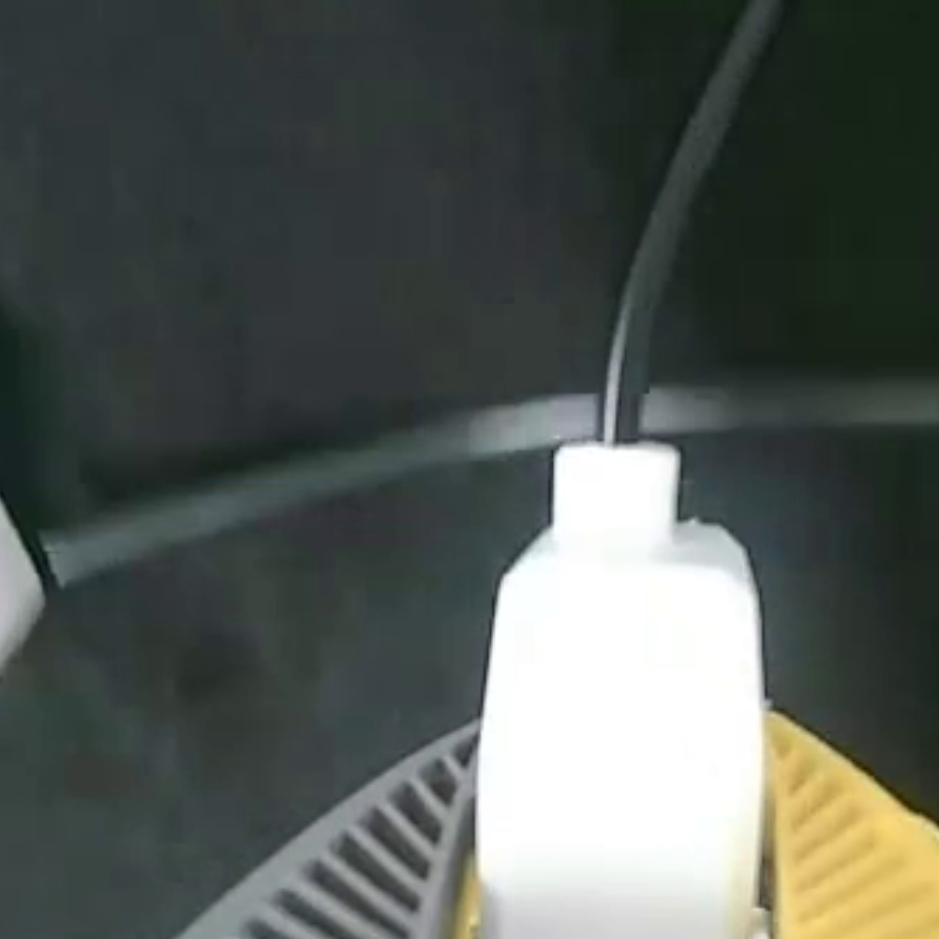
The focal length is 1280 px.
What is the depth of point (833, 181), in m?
0.158
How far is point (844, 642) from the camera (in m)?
0.181
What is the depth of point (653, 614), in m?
0.111
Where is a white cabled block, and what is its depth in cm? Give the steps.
Location: (608, 886)
Opposite edges: (475, 816), (762, 821)
Size in pixels = √((762 - 475)² + (821 - 816)²) = 287 px
Actual size ≈ 2.4 cm
Distance from the camera = focal length × actual size / size in pixels = 1280 × 2.4 / 287 = 10.7 cm
